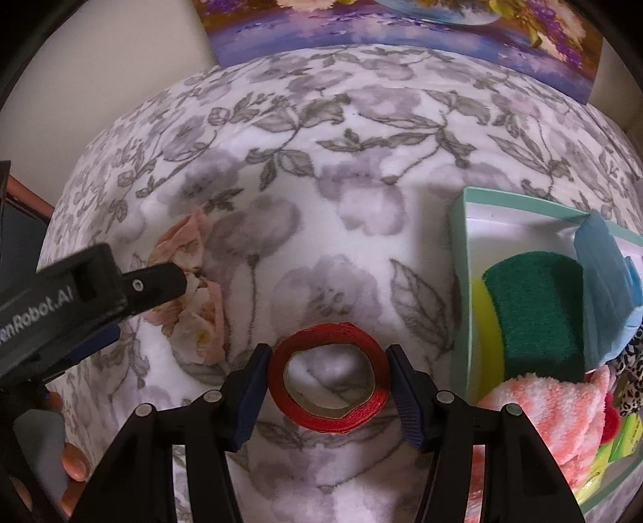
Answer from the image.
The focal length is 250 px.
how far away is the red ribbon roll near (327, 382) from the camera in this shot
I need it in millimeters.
123 millimeters
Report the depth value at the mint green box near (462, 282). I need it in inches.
4.0 inches
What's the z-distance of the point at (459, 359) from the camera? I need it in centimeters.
10.0 centimeters
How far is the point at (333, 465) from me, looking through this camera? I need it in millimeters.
111 millimeters
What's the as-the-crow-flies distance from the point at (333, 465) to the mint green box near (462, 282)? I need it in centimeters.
11.8 centimeters
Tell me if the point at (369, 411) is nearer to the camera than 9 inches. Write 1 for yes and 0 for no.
1
